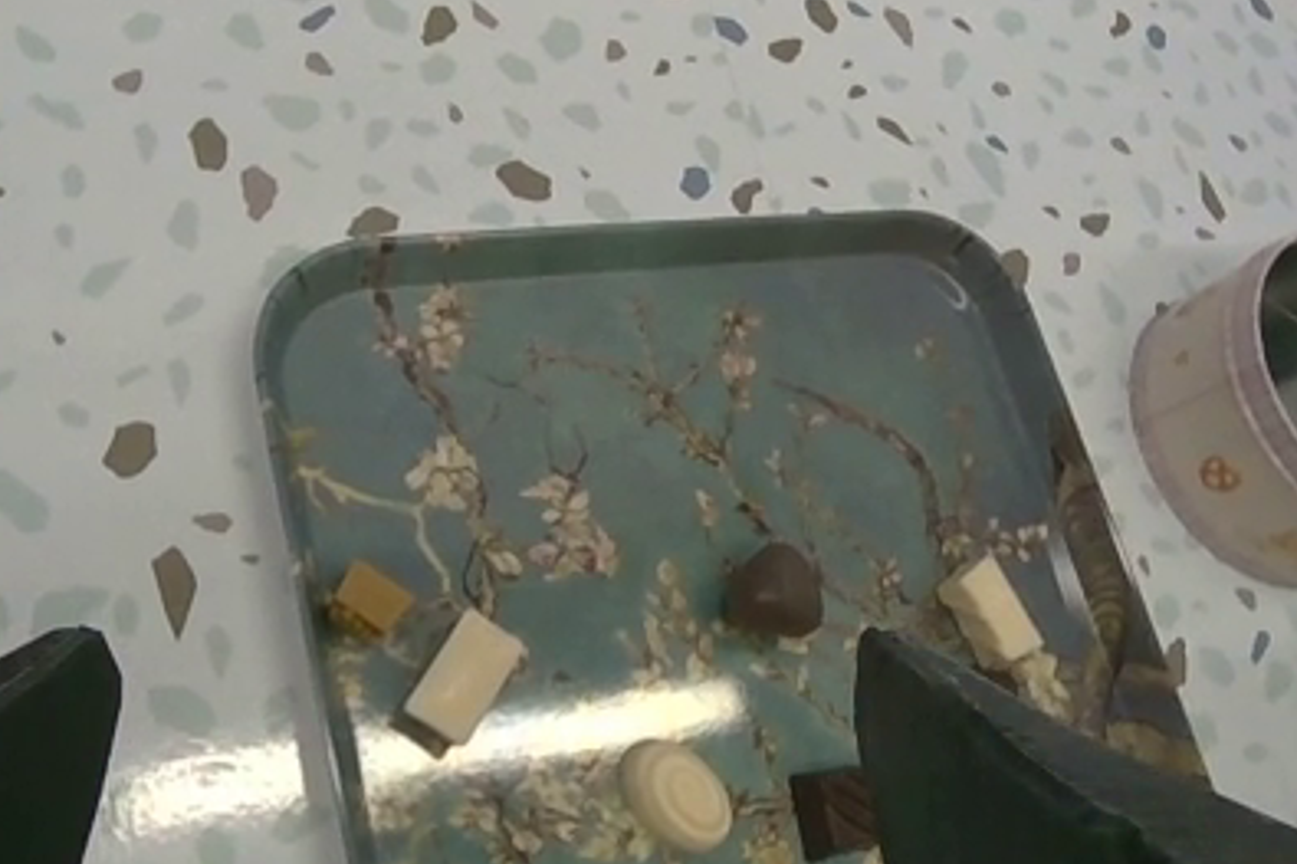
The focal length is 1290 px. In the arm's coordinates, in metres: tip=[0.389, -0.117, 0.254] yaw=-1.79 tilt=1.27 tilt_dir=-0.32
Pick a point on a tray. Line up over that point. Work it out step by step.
Tray: pixel (553, 425)
Spot straight below the gripper: (244, 860)
Error right in the image: about 0.088 m
Error up in the image: about 0.142 m
Image right, in the arm's axes = (cos(yaw), sin(yaw)) = (cos(-1.79), sin(-1.79)) = (-0.217, -0.976)
Image up, in the arm's axes = (-sin(yaw), cos(yaw)) = (0.976, -0.217)
Move = error right * image right + error up * image up = 0.088 * (-0.217, -0.976) + 0.142 * (0.976, -0.217) = (0.119, -0.117) m
Target = tip + move = (0.389, -0.117) + (0.119, -0.117) = (0.508, -0.234) m
Length of the move = sqrt(0.119^2 + (-0.117)^2) = 0.167 m
Lined up already (within 0.02 m)? 0.167 >= 0.02, so no
